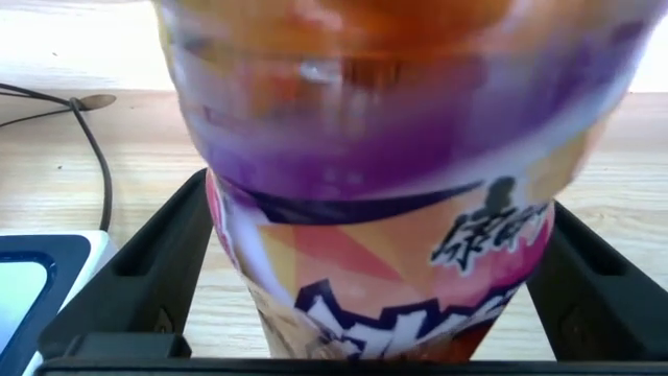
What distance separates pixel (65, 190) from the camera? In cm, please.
It's about 27.1 centimetres away.
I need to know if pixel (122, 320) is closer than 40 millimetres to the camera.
no
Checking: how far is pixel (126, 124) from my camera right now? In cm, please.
Roughly 35.4 centimetres.
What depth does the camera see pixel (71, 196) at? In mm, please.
Pixel (71, 196) sits about 264 millimetres away.
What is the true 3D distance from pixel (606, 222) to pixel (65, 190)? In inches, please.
Estimated: 16.3 inches.
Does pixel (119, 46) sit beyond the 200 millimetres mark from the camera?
yes
